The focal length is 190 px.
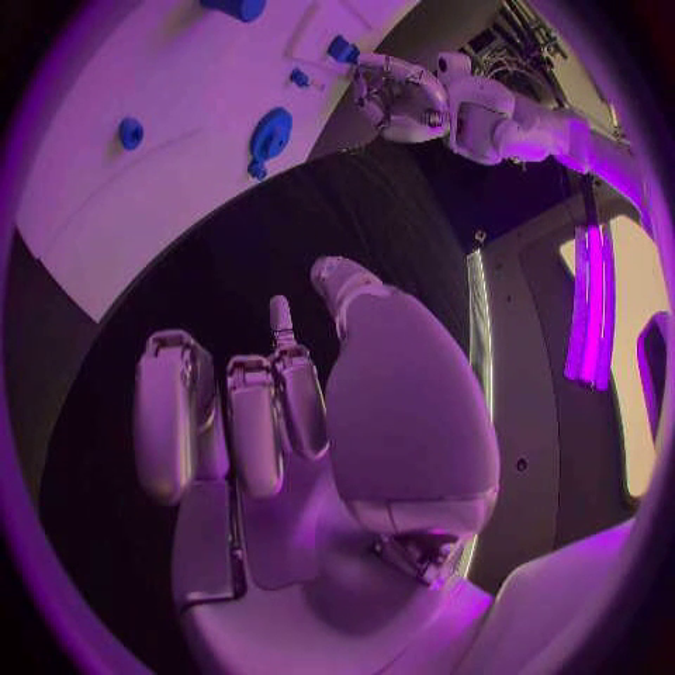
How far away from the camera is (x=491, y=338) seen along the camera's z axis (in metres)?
1.606

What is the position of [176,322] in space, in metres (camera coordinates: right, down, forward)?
(-0.167, -0.011, 0.160)

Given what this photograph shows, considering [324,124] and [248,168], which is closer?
[248,168]

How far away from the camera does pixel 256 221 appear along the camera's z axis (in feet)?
0.774

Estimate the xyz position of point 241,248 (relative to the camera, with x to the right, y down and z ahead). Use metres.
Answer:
(-0.120, -0.091, 0.217)

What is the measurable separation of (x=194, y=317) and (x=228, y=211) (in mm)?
119

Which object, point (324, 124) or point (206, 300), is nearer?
point (206, 300)

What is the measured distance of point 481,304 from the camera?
184.1 centimetres

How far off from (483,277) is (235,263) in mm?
2710

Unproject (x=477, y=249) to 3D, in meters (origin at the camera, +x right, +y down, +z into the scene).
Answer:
(2.049, -0.992, 2.145)

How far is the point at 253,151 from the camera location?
16.1cm

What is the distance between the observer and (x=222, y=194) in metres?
0.183

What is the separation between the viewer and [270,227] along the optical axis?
0.252 meters

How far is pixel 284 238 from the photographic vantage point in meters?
0.268

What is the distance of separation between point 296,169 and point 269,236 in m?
0.145

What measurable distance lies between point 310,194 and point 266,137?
164 millimetres

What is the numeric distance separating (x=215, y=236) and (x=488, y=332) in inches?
91.10

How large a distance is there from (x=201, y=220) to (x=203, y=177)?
0.054 metres

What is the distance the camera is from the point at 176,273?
16.0cm

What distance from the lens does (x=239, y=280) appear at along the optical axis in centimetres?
21.4
